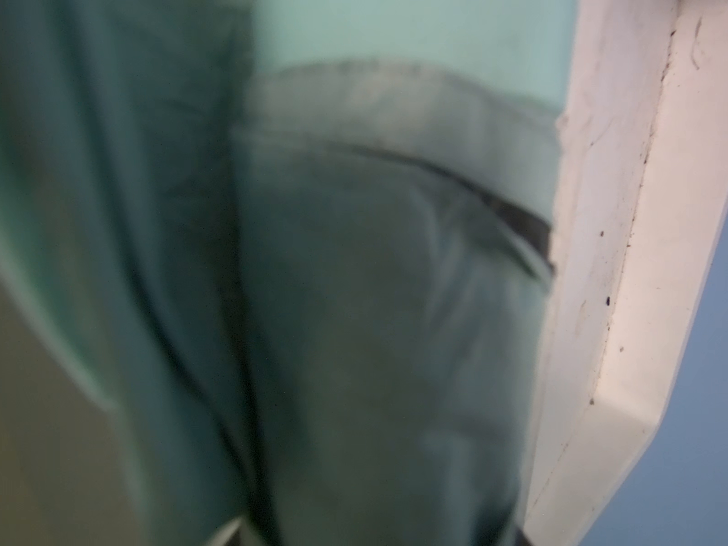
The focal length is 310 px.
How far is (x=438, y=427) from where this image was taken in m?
0.08

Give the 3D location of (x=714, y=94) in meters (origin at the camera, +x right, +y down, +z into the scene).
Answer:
(0.198, -0.094, 0.168)

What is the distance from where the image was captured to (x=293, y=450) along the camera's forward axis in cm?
7.5

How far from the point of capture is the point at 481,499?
0.245 ft

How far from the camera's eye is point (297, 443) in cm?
7.5

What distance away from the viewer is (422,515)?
0.07m

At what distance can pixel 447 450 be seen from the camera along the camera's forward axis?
0.08 m

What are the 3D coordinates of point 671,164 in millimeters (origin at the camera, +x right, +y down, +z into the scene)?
(191, -63, 187)

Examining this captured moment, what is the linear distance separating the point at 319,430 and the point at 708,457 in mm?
412

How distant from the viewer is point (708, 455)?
11.35 inches

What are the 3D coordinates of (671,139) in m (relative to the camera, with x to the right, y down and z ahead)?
(0.187, -0.076, 0.181)

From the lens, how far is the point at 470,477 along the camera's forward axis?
0.250ft

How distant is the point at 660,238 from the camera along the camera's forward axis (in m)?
0.20
